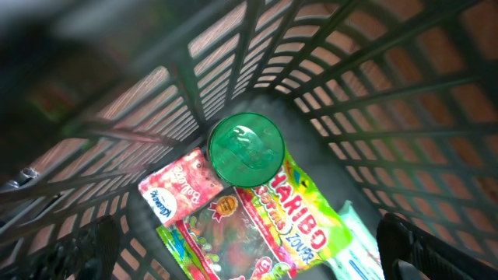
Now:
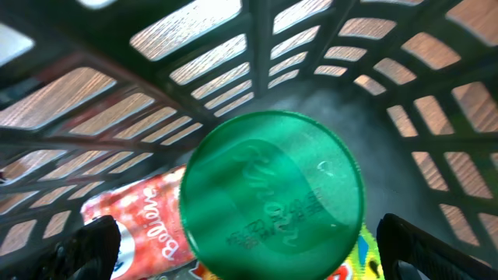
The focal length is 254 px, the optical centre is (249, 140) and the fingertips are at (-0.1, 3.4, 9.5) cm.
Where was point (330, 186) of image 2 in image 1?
[269, 138]
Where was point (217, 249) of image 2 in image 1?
[230, 174]
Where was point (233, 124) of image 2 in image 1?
[226, 121]
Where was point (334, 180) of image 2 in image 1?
[270, 135]
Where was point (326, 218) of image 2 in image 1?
[270, 151]
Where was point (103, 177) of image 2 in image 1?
[146, 167]
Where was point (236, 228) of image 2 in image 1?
[236, 163]
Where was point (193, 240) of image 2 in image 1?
[220, 172]
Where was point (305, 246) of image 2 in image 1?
[264, 165]
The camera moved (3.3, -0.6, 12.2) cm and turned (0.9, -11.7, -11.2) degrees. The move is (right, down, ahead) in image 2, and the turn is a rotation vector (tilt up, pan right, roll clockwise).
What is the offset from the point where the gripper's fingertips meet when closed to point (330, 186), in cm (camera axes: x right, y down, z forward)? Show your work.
Match in image 1: (269, 138)
Lens distortion: small
Corrected for the turn = (269, 138) rotated by (-0.9, 11.7, 11.2) degrees = (322, 151)
Parallax in y = 151 - 186 = -35 px
Pixels from centre = 151 - 140 = 11 px
Depth = (focal length * move down - pixels from centre * move ahead) / parallax = (254 * (-0.6) - 11 * 12.2) / (-35) = (-152.4 - 134.2) / (-35) = -286.6 / (-35) = 8.2 cm
Right of the camera = (x - centre x) * depth / focal length = (330 - 249) * 8.2 / 254 = 2.6 cm
Down from the camera = (y - centre y) * depth / focal length = (186 - 140) * 8.2 / 254 = 1.5 cm
From the fingertips = (right, down, depth) - fingertips = (2.6, 1.5, 8.2) - (-0.1, 3.4, 9.5) = (2.7, -1.9, -1.3) cm
If I closed now, would that point be between the fingertips? no
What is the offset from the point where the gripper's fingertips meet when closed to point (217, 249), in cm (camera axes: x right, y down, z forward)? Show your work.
Match in image 1: (230, 174)
Lens distortion: small
Corrected for the turn = (230, 174) rotated by (-0.9, 11.7, 11.2) degrees = (275, 179)
Parallax in y = 179 - 249 = -70 px
Pixels from centre = 179 - 140 = 39 px
Depth = (focal length * move down - pixels from centre * move ahead) / parallax = (254 * (-0.6) - 39 * 12.2) / (-70) = (-152.4 - 475.8) / (-70) = -628.2 / (-70) = 9.0 cm
Right of the camera = (x - centre x) * depth / focal length = (217 - 249) * 9.0 / 254 = -1.1 cm
Down from the camera = (y - centre y) * depth / focal length = (249 - 140) * 9.0 / 254 = 3.9 cm
From the fingertips = (right, down, depth) - fingertips = (-1.1, 3.9, 9.0) - (-0.1, 3.4, 9.5) = (-1.0, 0.5, -0.5) cm
If I closed now, would that point be between the fingertips? yes
